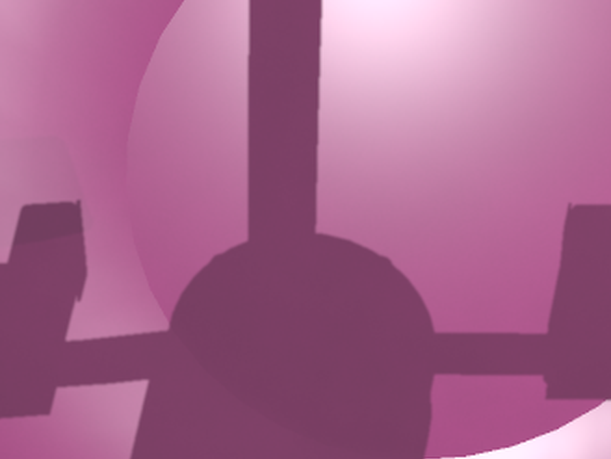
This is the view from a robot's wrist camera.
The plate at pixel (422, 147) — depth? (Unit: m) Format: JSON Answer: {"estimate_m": 0.194}
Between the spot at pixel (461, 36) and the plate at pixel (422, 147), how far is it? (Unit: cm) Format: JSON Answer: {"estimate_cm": 2.6}
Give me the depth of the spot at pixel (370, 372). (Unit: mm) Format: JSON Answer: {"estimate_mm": 213}
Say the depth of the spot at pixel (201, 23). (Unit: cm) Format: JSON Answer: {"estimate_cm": 18.8}
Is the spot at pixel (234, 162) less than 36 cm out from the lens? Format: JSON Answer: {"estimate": true}
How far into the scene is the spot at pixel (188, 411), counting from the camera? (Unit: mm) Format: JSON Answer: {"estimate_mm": 215}
